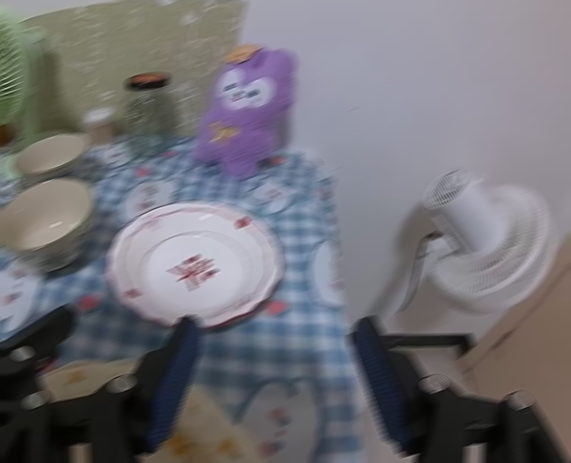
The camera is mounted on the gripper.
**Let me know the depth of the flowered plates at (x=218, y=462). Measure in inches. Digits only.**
6.1

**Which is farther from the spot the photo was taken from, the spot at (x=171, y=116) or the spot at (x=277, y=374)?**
spot at (x=171, y=116)

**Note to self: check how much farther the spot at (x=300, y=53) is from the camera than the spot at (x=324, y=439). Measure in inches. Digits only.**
10.7

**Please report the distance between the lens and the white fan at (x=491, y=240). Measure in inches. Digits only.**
19.1

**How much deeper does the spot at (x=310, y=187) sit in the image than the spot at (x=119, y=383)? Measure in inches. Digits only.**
17.0

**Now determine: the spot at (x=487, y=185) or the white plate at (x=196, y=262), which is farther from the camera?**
spot at (x=487, y=185)

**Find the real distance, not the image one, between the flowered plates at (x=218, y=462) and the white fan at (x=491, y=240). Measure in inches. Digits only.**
21.8

